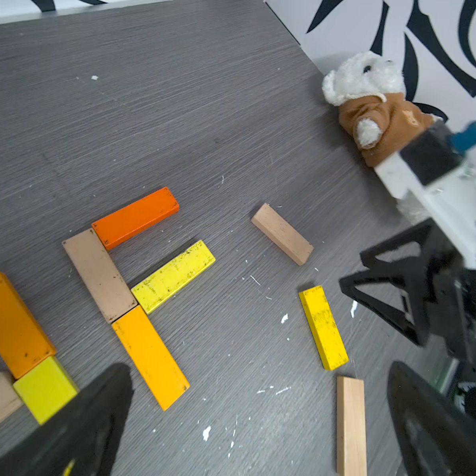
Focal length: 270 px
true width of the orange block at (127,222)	1.3 inches
